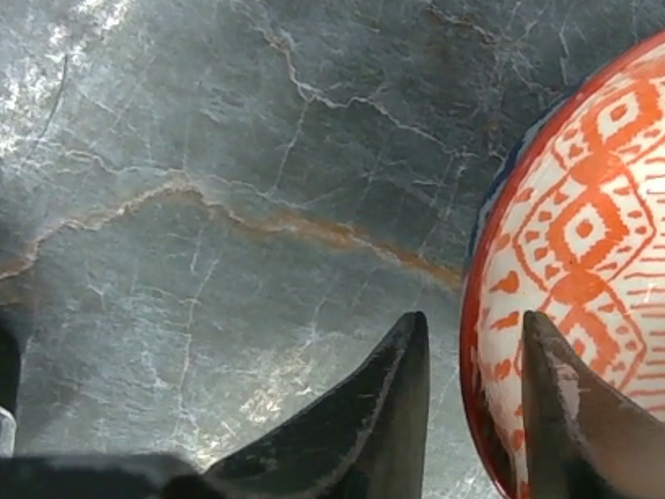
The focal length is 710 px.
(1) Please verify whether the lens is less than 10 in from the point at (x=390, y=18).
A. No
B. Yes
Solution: B
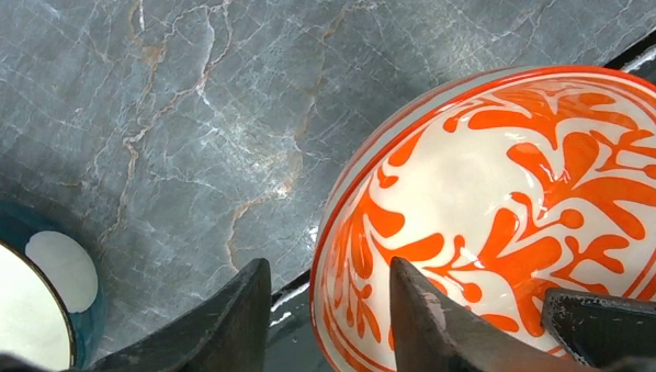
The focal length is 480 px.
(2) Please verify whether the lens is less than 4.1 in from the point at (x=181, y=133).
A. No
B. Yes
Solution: A
